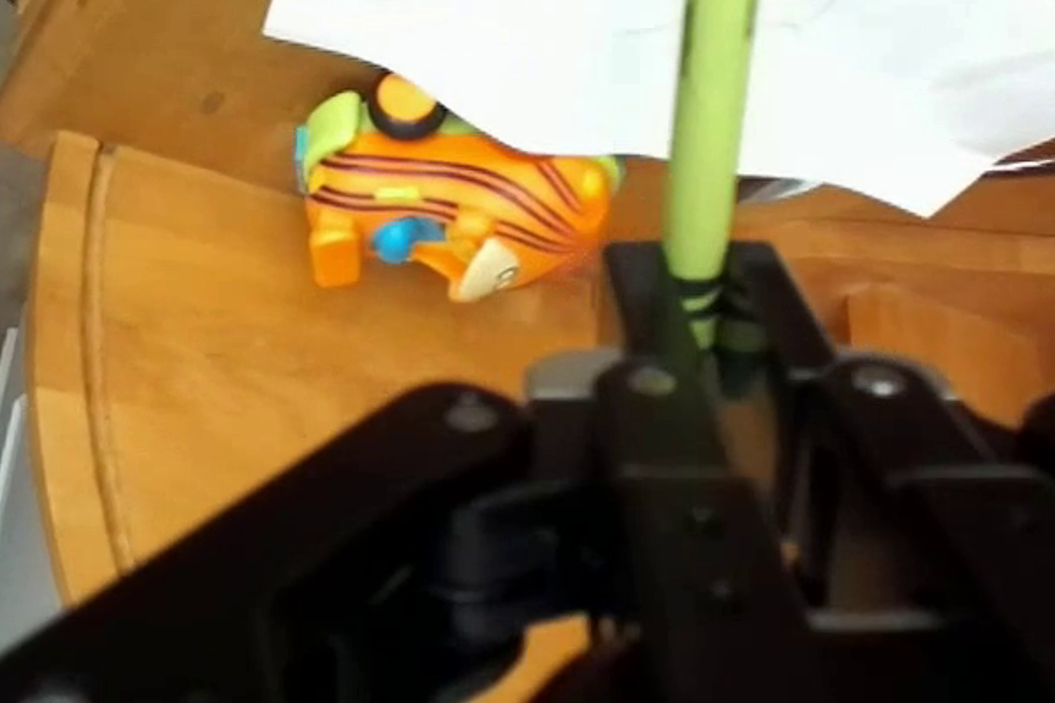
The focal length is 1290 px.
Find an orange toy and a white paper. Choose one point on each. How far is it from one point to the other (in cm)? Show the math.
Orange toy: at (422, 194), depth ~ 46.6 cm
White paper: at (994, 4), depth ~ 40.3 cm
Offset in the image plane ~ 18.9 cm
Depth offset = 46.6 - 40.3 = 6.3 cm
Distance = sqrt(offset in the image plane**2 + depth offset**2) = sqrt(18.9**2 + 6.3**2) = 19.9 cm
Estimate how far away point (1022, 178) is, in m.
0.508
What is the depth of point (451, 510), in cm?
11.0
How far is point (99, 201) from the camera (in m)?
0.537
